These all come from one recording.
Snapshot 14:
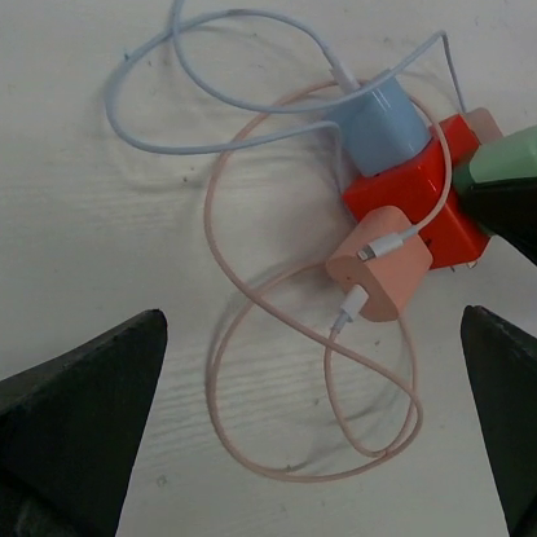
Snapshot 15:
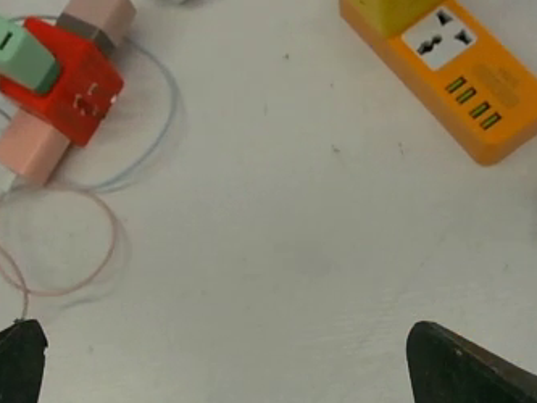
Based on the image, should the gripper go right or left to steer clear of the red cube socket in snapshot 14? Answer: left
